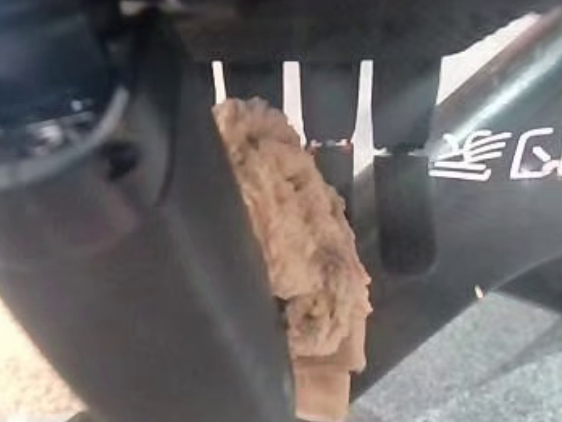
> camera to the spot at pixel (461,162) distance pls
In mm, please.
162 mm
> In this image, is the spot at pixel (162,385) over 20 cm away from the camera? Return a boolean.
false
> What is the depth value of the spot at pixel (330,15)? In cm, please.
6.0 cm
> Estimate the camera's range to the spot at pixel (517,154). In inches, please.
6.1 in
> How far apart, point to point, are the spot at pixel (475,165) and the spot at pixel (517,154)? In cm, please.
1.3 cm
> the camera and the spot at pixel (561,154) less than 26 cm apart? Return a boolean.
true
